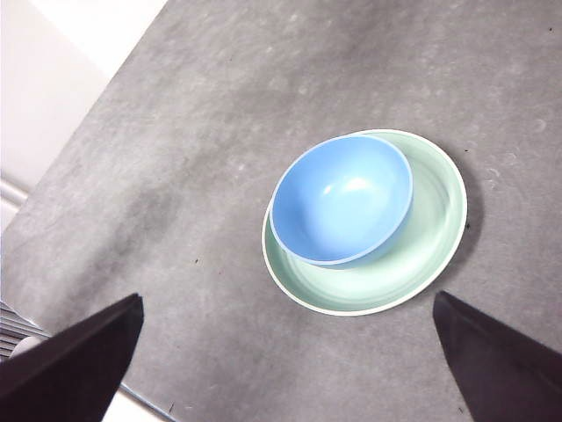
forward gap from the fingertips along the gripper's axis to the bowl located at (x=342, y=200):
29.1 cm.
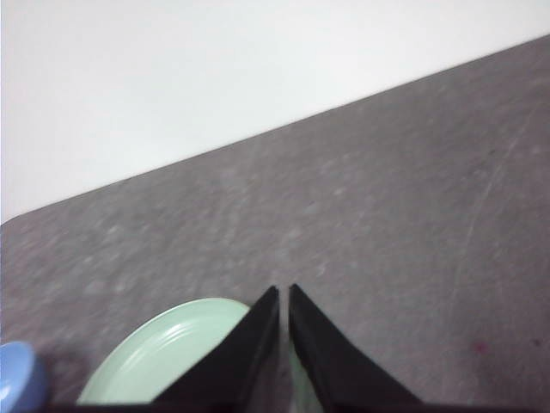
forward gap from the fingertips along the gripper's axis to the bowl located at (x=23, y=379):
18.8 cm.
